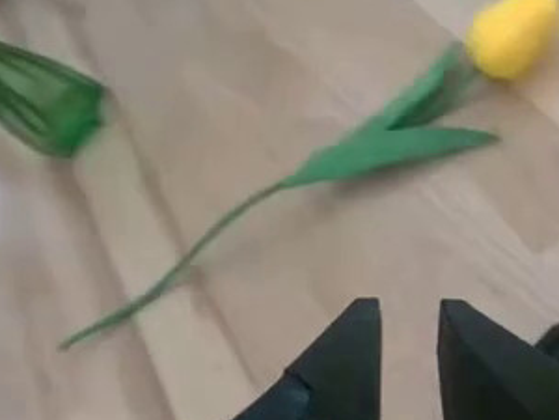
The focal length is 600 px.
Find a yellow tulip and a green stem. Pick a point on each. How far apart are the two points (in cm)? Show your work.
Yellow tulip: at (517, 23), depth ≈ 26.7 cm
Green stem: at (164, 284), depth ≈ 34.0 cm
Offset across the image ≈ 21.9 cm
Depth offset = 34.0 - 26.7 = 7.3 cm
Total distance = sqrt(offset across the image^2 + depth offset^2) = sqrt(21.9^2 + 7.3^2) = 23.1 cm
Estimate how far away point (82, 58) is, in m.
0.465
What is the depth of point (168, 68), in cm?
41.5
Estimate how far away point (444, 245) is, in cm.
27.8
